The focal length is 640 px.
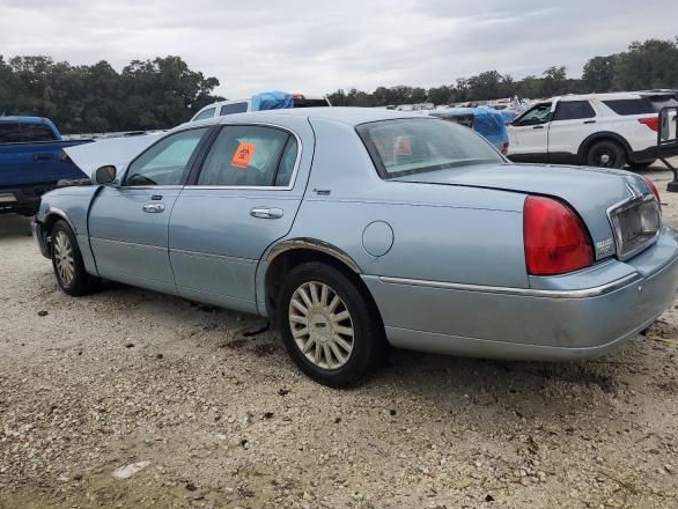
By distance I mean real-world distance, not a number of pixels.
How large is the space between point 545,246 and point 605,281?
31 centimetres

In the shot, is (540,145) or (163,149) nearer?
(163,149)

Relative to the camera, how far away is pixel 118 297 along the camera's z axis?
18.5 ft

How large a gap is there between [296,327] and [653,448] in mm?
1883

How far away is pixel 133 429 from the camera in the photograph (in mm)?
3282

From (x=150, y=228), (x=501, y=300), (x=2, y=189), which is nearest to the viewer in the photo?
(x=501, y=300)

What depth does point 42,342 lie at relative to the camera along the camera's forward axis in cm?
460

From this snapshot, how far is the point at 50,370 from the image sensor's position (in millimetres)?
4081

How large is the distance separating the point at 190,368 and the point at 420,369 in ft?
4.70

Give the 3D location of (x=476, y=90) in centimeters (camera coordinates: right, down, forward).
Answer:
(1692, -2022, 7913)

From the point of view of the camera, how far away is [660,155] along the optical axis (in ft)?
27.7

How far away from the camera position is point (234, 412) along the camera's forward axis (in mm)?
3404

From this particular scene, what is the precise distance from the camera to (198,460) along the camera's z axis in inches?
116

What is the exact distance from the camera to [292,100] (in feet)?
47.1

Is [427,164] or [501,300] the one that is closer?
[501,300]

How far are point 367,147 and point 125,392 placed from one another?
6.49ft

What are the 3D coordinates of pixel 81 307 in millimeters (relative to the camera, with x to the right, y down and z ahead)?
(-2194, 448, 5436)

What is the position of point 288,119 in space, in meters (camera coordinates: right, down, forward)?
(-0.31, -0.83, 3.95)

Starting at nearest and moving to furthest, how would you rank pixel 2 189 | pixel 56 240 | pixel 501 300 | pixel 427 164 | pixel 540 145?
pixel 501 300 < pixel 427 164 < pixel 56 240 < pixel 2 189 < pixel 540 145

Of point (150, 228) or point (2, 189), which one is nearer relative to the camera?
point (150, 228)

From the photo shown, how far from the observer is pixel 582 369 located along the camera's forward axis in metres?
3.63

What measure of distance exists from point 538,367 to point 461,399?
582 mm

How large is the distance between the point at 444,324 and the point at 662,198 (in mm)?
8130
